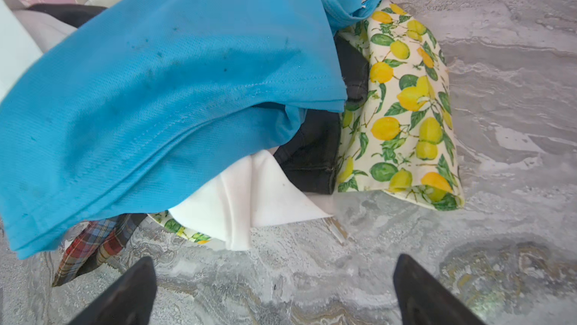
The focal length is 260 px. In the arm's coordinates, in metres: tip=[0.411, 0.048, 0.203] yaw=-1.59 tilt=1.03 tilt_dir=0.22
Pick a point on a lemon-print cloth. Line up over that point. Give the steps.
Lemon-print cloth: pixel (406, 106)
Spot straight below the gripper: (339, 275)
Error right in the image ≈ 0.085 m
Error up in the image ≈ 0.125 m
Image right, in the arm's axes = (cos(yaw), sin(yaw)) = (cos(-1.59), sin(-1.59)) = (-0.019, -1.000)
Image up, in the arm's axes = (-sin(yaw), cos(yaw)) = (1.000, -0.019)
Move = error right × image right + error up × image up = 0.085 × (-0.019, -1.000) + 0.125 × (1.000, -0.019) = (0.123, -0.087) m
Goal = tip + move = (0.411, 0.048) + (0.123, -0.087) = (0.534, -0.039) m
Distance to move = √(0.123² + (-0.087)²) = 0.151 m
Already lined up (within 0.02 m)? 0.151 ≥ 0.02, so no
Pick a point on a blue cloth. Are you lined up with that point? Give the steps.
Blue cloth: pixel (163, 91)
Spot straight below the gripper: (339, 275)
Error right in the image ≈ -0.069 m
Error up in the image ≈ 0.093 m
Image right, in the arm's axes = (cos(yaw), sin(yaw)) = (cos(-1.59), sin(-1.59)) = (-0.019, -1.000)
Image up, in the arm's axes = (-sin(yaw), cos(yaw)) = (1.000, -0.019)
Move = error right × image right + error up × image up = -0.069 × (-0.019, -1.000) + 0.093 × (1.000, -0.019) = (0.094, 0.067) m
Goal = tip + move = (0.411, 0.048) + (0.094, 0.067) = (0.505, 0.115) m
Distance to move = √(0.094² + 0.067²) = 0.115 m
Lined up (within 0.02 m)? 0.115 ≥ 0.02, so no
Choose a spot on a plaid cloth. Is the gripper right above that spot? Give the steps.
Plaid cloth: pixel (92, 248)
Spot straight below the gripper: (339, 275)
Error right in the image ≈ -0.300 m
Error up in the image ≈ 0.030 m
Image right, in the arm's axes = (cos(yaw), sin(yaw)) = (cos(-1.59), sin(-1.59)) = (-0.019, -1.000)
Image up, in the arm's axes = (-sin(yaw), cos(yaw)) = (1.000, -0.019)
Move = error right × image right + error up × image up = -0.300 × (-0.019, -1.000) + 0.030 × (1.000, -0.019) = (0.036, 0.299) m
Goal = tip + move = (0.411, 0.048) + (0.036, 0.299) = (0.447, 0.347) m
Distance to move = √(0.036² + 0.299²) = 0.301 m
Lined up (within 0.02 m)? 0.301 ≥ 0.02, so no
